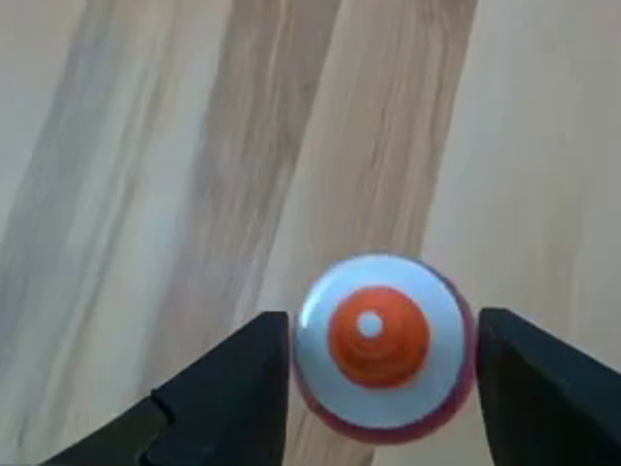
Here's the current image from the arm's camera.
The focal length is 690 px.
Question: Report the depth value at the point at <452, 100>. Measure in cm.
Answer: 21.3 cm

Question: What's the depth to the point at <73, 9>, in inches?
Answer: 9.4 in

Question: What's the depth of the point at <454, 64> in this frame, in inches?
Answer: 8.5 in

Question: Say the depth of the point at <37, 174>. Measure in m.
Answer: 0.226 m

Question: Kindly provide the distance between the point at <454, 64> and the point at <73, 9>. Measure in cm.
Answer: 13.2 cm

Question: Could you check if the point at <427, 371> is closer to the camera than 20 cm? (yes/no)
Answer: yes

